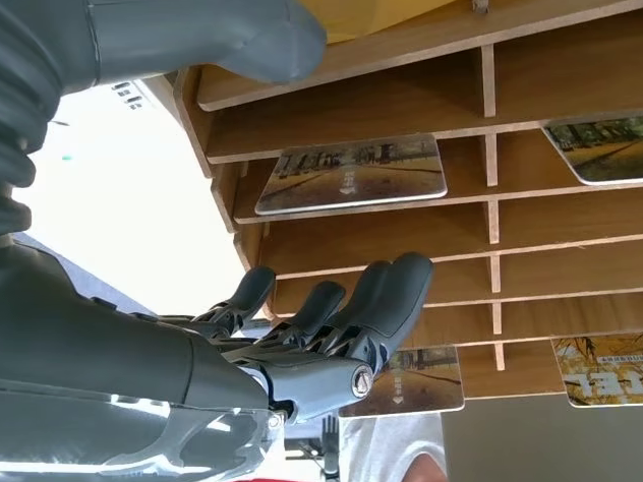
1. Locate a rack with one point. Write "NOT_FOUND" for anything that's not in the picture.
<511, 241>
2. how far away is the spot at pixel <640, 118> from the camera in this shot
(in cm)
12.6 cm
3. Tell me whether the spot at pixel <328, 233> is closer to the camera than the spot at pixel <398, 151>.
No
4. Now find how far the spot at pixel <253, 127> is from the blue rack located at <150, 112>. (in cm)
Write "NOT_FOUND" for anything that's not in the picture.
NOT_FOUND
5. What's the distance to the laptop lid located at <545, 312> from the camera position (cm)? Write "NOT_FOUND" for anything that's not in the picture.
NOT_FOUND
